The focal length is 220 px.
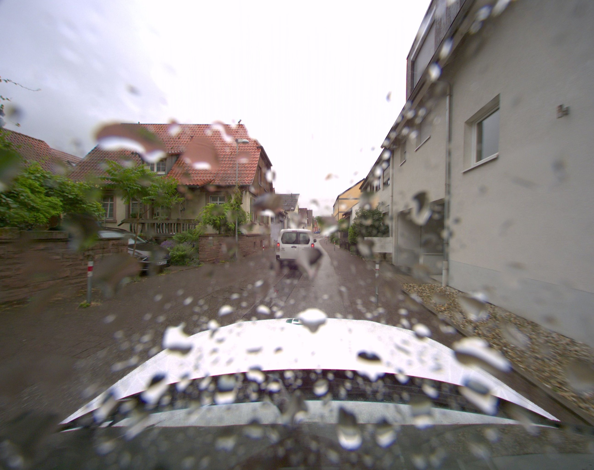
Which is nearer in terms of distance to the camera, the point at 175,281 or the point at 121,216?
the point at 175,281

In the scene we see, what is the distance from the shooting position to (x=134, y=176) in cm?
628

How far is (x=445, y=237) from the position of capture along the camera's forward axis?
6373 mm

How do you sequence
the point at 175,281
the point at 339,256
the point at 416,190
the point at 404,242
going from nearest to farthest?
the point at 175,281, the point at 416,190, the point at 404,242, the point at 339,256

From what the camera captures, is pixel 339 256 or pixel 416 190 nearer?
pixel 416 190

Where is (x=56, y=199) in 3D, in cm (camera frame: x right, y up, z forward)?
(-807, 113, 734)

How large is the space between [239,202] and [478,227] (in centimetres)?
1013

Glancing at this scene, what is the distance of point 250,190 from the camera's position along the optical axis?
45.4ft

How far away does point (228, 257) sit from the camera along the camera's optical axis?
11.6 m

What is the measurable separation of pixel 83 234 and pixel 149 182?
3.27 m

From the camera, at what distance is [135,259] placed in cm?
684

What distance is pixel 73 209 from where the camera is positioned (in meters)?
9.04

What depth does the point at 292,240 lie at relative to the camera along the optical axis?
31.8 feet

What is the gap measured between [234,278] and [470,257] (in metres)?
6.72

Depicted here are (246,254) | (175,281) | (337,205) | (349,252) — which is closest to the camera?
(175,281)

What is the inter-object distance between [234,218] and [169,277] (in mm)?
4485

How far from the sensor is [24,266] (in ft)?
14.6

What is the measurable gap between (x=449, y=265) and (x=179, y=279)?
8187 mm

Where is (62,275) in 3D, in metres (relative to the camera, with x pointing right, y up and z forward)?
(-5.39, -0.92, 5.01)

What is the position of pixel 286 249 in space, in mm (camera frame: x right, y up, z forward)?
(-634, -689, 9677)

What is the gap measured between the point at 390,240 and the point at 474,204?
726 cm

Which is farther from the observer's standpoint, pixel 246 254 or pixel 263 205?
pixel 263 205

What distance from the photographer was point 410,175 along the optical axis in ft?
31.8
